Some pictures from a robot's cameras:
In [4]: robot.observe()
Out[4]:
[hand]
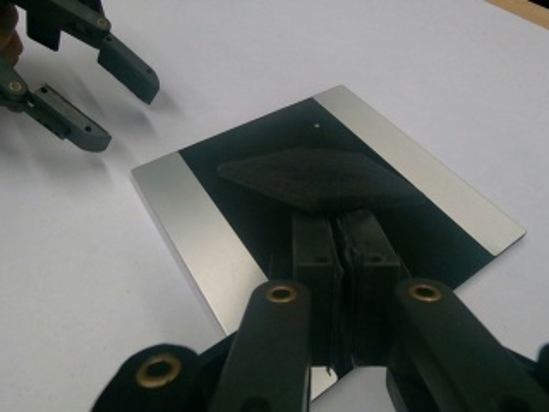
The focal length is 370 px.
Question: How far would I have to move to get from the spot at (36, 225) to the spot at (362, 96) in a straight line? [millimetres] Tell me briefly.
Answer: It's about 221 millimetres.

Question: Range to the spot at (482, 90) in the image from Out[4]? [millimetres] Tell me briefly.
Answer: That's 275 millimetres.

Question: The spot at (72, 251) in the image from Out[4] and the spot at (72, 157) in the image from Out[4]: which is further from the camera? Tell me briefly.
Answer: The spot at (72, 157) in the image from Out[4].

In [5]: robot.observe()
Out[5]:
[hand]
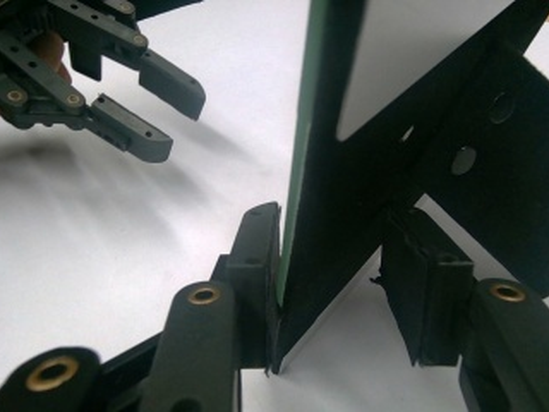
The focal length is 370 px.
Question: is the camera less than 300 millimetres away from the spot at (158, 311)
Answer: yes

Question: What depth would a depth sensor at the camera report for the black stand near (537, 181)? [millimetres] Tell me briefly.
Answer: I'd say 110 millimetres.

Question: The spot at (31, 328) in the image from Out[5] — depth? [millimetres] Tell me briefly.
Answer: I'd estimate 181 millimetres.

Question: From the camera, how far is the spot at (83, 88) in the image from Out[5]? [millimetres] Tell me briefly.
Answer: 346 millimetres from the camera.

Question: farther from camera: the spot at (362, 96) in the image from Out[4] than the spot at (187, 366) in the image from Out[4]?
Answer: yes

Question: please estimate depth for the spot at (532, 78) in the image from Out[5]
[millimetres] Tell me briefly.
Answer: Close to 89 millimetres.

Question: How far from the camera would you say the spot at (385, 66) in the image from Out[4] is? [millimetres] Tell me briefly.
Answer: Roughly 296 millimetres.

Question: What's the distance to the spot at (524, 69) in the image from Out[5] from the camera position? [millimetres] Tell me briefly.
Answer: Roughly 88 millimetres from the viewpoint.

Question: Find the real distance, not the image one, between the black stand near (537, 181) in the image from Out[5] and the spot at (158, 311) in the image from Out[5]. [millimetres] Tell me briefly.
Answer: ~162 millimetres

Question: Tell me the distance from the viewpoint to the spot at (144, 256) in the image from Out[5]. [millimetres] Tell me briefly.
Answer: It's 203 millimetres away.

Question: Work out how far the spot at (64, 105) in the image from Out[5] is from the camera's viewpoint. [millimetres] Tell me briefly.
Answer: The camera is 192 millimetres from the spot at (64, 105) in the image from Out[5].

